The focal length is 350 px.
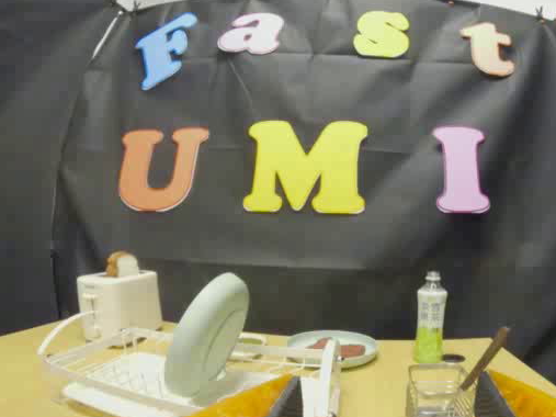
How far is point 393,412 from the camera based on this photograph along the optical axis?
396 millimetres

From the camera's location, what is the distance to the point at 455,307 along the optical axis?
0.878 metres

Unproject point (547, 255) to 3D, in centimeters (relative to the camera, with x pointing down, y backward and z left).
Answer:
(15.0, -81.8, -78.9)

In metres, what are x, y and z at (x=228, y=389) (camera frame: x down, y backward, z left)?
(0.298, -0.464, 0.095)

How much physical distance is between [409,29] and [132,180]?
1.097 m

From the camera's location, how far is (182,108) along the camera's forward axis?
43.40 inches

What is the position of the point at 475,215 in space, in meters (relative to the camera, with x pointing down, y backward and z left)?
(0.017, -0.909, -0.565)

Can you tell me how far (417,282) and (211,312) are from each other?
2.341 feet

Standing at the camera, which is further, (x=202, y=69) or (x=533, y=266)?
(x=202, y=69)

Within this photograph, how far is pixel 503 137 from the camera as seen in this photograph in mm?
903

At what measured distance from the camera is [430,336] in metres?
0.612

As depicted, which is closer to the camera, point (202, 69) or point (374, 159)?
point (374, 159)

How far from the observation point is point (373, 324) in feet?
3.001

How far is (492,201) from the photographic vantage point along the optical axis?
903mm

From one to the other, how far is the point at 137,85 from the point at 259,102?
489 millimetres

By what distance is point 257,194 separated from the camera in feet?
3.410

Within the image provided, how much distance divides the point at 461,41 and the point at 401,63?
266 mm

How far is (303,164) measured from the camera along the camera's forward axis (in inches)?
40.68

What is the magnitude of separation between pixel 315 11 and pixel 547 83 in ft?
2.911

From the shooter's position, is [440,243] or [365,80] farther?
[365,80]

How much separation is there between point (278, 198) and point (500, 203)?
664 mm
